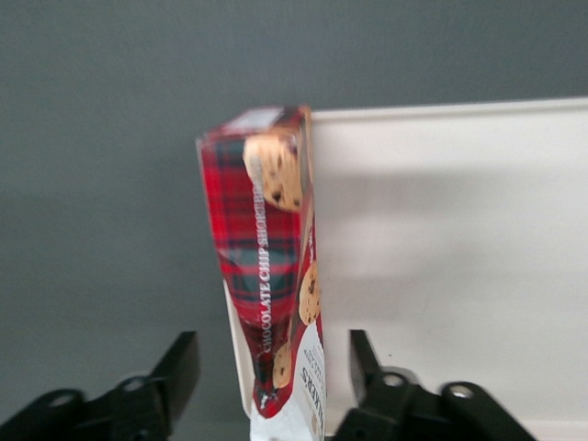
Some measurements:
Operator: gap between jaw tips and the red cookie box seen at (x=271, y=277) (inches)?
Robot: 2.7 inches
